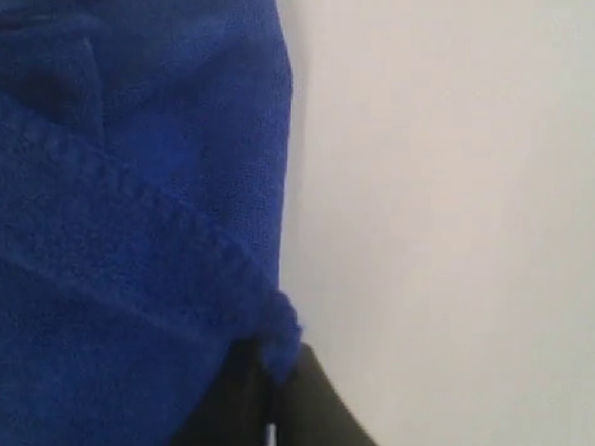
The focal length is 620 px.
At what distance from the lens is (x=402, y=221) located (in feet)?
0.699

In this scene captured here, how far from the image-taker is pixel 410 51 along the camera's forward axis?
21.7 centimetres

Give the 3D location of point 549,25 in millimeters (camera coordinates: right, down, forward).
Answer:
(88, -69, 222)

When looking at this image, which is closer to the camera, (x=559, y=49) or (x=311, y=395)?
(x=311, y=395)

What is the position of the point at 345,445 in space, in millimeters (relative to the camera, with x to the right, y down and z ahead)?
(6, 29, 81)

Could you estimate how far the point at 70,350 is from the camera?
180 mm

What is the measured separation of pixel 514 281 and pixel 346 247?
0.192 ft

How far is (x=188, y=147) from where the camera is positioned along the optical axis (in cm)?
19.6

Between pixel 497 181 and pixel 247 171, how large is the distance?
3.44 inches

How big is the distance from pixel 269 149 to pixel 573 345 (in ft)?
0.401

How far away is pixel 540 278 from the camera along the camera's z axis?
216 millimetres

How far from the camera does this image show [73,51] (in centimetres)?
18.8

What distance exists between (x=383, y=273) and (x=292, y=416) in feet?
0.416

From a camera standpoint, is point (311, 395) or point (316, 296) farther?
point (316, 296)

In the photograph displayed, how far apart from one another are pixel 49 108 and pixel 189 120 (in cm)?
4.2

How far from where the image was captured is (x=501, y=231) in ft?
0.708

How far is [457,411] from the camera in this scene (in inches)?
8.29

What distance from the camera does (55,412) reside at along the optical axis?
17.8cm

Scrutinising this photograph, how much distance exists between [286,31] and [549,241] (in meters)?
0.115

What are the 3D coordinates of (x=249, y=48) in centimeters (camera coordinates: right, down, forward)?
(-1.5, -5.6, 19.9)

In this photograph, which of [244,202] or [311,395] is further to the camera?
[244,202]
